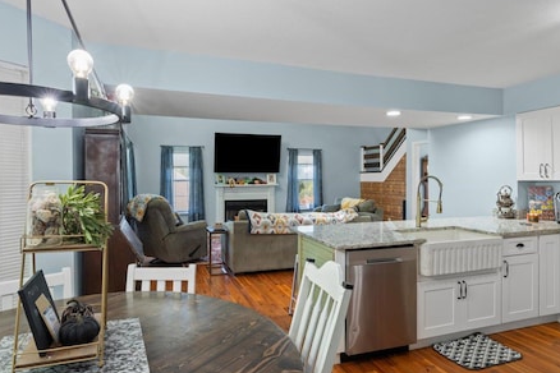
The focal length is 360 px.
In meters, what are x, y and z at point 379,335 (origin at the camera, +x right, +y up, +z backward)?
(0.73, -1.10, -2.72)

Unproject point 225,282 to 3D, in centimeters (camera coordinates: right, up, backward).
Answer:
(-72, -126, -476)

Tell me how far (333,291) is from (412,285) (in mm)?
1657

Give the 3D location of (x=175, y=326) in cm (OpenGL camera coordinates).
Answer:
(-42, -56, -145)

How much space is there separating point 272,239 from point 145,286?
3.15 meters

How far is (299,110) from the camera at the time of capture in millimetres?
3755

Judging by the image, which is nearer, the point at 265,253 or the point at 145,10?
the point at 145,10

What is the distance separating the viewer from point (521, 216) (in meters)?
4.09

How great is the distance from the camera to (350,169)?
31.9ft

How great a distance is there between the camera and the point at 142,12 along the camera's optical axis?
223cm

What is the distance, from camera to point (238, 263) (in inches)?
200

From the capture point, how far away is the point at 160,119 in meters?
8.06

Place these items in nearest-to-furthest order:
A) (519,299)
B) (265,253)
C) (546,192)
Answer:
1. (519,299)
2. (546,192)
3. (265,253)

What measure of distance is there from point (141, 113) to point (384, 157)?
252 inches

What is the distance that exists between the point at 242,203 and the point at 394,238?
5.97m

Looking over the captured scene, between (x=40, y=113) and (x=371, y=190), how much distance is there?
7834mm

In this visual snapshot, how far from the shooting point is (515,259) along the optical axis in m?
3.18

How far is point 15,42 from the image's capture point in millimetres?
2213

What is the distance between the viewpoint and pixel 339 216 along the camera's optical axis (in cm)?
537

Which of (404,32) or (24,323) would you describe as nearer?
(24,323)

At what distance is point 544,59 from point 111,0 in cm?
345

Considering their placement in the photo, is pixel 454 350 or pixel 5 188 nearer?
pixel 5 188

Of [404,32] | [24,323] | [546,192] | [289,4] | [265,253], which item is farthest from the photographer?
[265,253]
